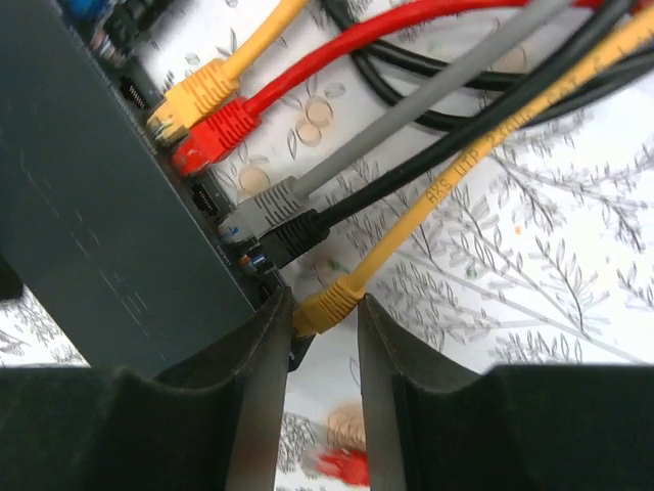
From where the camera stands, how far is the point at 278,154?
0.487 ft

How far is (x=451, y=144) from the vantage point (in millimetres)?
108

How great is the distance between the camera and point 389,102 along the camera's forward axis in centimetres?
12.6

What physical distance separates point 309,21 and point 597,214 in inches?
4.39

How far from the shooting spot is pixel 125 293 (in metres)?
0.159

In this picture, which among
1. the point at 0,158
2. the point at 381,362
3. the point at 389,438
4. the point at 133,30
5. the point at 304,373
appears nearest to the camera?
the point at 389,438

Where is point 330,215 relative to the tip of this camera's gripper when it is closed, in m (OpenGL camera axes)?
(0.002, 0.030, 0.018)

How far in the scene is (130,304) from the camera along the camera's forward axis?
0.161 meters

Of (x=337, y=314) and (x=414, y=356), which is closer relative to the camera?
(x=414, y=356)

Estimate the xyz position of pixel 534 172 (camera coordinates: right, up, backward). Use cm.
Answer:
(6.7, 2.5, -12.8)

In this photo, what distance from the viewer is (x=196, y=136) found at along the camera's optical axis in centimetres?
13.1

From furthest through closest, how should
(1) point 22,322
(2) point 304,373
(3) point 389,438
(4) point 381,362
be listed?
(1) point 22,322, (2) point 304,373, (4) point 381,362, (3) point 389,438

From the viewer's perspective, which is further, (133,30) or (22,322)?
(22,322)

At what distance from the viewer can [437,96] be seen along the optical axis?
4.21 inches

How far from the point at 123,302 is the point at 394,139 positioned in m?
0.124

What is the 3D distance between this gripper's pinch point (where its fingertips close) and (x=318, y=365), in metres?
0.044

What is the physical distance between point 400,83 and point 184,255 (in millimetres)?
94

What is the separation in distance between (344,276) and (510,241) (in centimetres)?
5.8

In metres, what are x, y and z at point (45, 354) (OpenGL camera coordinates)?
(-0.163, -0.060, -0.230)

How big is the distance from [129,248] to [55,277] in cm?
4.5

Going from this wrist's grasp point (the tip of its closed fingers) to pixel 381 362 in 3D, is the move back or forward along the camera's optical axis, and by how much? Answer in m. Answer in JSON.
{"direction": "back", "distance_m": 0.062}

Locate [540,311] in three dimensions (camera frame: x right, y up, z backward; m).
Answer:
(0.077, -0.022, -0.144)

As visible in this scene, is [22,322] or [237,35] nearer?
[237,35]

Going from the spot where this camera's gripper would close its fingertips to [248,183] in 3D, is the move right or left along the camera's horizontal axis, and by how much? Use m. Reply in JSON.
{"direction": "left", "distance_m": 0.029}

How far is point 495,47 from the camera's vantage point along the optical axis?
9.9 cm

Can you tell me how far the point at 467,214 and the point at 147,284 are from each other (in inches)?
4.77

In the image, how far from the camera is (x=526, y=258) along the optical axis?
0.138 m
